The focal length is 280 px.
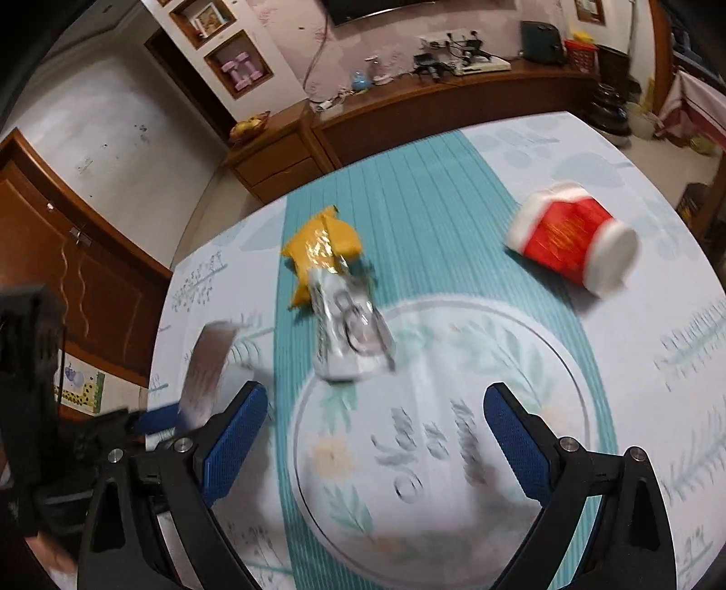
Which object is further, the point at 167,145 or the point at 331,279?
the point at 167,145

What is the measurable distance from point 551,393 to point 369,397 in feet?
0.402

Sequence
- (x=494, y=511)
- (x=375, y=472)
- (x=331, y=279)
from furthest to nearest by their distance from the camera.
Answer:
(x=331, y=279), (x=375, y=472), (x=494, y=511)

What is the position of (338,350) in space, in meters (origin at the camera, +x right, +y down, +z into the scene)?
(-0.022, 0.032, 0.199)

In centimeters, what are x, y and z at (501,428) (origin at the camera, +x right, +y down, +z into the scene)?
(4.8, 4.4, 8.6)

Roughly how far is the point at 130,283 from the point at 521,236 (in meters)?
2.621

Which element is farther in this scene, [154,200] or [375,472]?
[154,200]

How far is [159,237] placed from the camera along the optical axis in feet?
6.659

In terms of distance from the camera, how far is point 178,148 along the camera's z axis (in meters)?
2.234

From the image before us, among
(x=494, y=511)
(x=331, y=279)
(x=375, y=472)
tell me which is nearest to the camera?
(x=494, y=511)

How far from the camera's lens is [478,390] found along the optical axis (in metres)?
0.160

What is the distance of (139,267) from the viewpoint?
177.5cm

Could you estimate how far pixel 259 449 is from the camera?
195 millimetres

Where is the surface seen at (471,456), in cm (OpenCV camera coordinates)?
(6.1, 8.9, 14.1)

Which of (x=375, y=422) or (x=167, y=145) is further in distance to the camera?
(x=167, y=145)

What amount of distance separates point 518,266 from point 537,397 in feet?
0.323

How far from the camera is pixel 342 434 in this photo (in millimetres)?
179

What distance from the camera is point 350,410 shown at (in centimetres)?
18.5

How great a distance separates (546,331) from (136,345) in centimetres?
251.0

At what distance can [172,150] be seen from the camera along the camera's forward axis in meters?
2.154

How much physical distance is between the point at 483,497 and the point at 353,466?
8.8 centimetres

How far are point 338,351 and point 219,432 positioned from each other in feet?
0.435

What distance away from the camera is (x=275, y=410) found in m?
0.207
